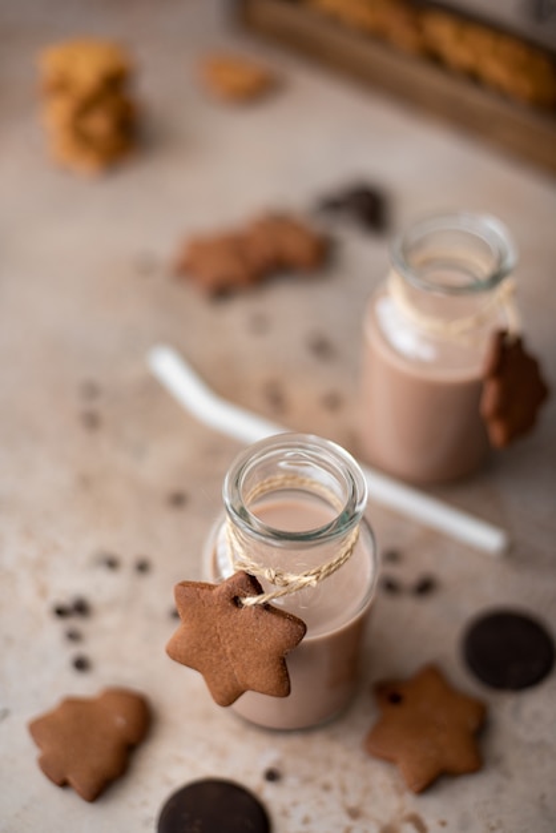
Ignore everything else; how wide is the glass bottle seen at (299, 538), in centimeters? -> Best guess: 6.4 cm.
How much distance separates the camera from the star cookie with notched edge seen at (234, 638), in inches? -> Roughly 23.2 in from the viewpoint.
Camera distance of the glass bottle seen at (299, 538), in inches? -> Somewhere near 22.8 in.
